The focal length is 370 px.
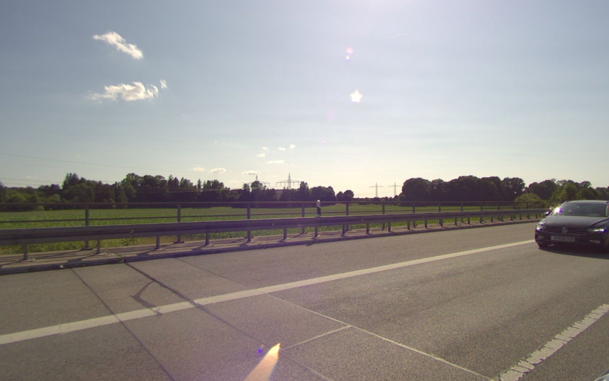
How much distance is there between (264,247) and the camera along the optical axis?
33.8 ft

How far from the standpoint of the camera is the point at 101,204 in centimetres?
942

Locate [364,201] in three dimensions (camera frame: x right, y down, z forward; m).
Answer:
(2.54, 0.45, 15.73)

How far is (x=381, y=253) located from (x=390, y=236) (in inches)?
151

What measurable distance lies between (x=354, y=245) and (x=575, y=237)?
6177 millimetres

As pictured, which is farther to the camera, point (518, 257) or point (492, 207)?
point (492, 207)

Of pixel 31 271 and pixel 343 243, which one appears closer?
pixel 31 271

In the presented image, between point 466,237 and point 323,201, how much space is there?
529 cm

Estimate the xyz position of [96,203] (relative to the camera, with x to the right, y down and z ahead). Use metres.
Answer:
(-5.19, 0.32, 9.34)

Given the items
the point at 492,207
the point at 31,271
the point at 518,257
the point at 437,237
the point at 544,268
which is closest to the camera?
the point at 31,271

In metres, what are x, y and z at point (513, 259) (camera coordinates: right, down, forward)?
(5.01, 1.60, 8.97)

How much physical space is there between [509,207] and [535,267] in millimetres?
18687

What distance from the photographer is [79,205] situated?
29.8 ft

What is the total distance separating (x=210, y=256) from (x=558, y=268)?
24.8ft

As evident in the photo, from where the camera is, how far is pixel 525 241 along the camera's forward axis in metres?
12.4

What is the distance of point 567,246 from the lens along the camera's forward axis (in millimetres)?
11412

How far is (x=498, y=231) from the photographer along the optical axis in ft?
52.1

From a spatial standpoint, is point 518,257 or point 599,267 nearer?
point 599,267

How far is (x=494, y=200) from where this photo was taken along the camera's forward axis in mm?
23180

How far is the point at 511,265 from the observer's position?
8122mm

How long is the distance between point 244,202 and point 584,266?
29.5 feet

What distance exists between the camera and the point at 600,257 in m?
9.33

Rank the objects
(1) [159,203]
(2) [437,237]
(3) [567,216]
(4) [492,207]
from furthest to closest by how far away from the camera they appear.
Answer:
(4) [492,207] > (2) [437,237] > (3) [567,216] > (1) [159,203]
